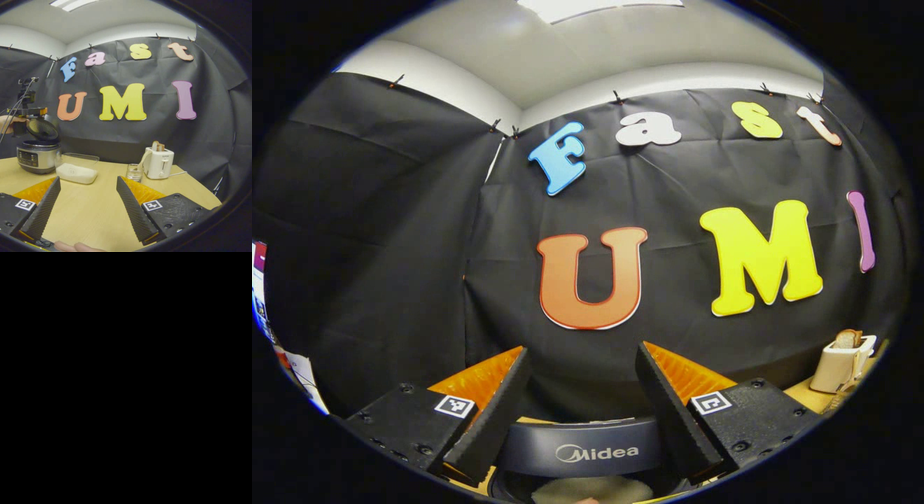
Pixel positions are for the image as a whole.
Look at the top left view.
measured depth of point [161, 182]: 489mm.
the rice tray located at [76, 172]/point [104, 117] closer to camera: The rice tray located at [76, 172].
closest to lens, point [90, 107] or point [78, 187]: Point [78, 187].
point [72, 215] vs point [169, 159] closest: Point [72, 215].
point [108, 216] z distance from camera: 225mm.
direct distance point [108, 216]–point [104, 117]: 755mm.
